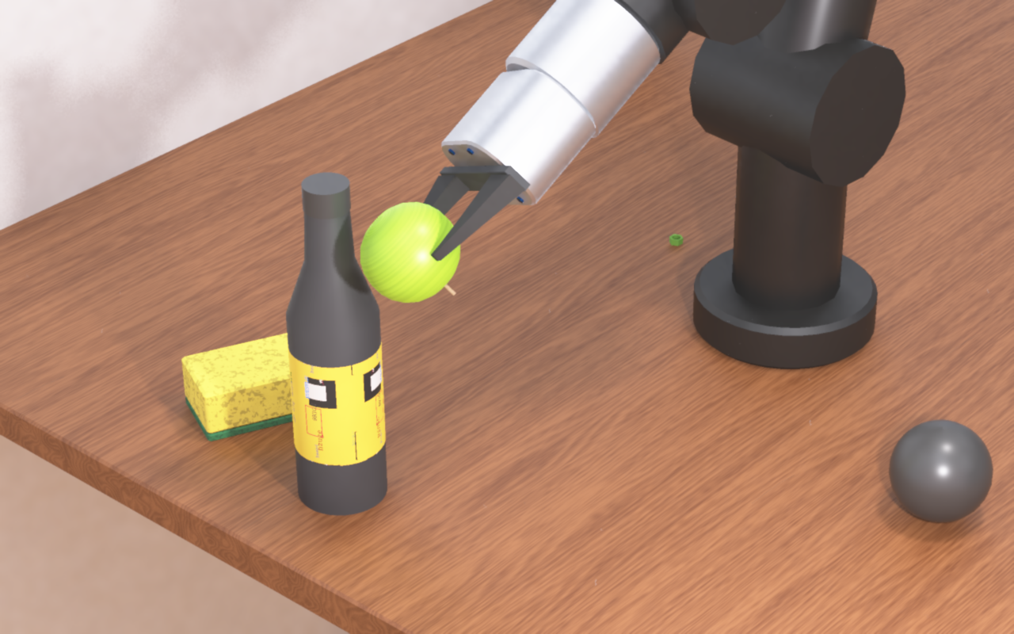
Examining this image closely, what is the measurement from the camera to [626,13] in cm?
143.0

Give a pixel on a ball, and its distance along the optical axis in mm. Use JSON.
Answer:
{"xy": [940, 471], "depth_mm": 1478}

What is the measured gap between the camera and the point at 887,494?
154.6 cm

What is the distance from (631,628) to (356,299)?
26.7cm

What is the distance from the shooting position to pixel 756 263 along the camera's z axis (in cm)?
167.4

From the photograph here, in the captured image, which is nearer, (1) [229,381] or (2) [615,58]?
(2) [615,58]

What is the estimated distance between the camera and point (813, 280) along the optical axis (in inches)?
65.90

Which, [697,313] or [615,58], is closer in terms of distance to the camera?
[615,58]

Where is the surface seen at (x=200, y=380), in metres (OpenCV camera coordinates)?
(-0.211, 0.044, 1.603)

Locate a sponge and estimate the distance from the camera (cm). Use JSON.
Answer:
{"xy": [239, 387], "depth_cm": 159.6}

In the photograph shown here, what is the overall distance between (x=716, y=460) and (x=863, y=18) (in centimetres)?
31.9

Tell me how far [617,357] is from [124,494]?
37.1 centimetres

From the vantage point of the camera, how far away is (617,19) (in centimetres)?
142.8

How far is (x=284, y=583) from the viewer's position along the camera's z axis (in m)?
1.497

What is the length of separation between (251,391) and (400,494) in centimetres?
13.4

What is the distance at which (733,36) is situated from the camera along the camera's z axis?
4.795 feet

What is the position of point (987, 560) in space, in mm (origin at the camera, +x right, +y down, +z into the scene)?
(307, 155, 1483)

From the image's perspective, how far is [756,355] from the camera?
5.498ft

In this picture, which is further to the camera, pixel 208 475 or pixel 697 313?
pixel 697 313
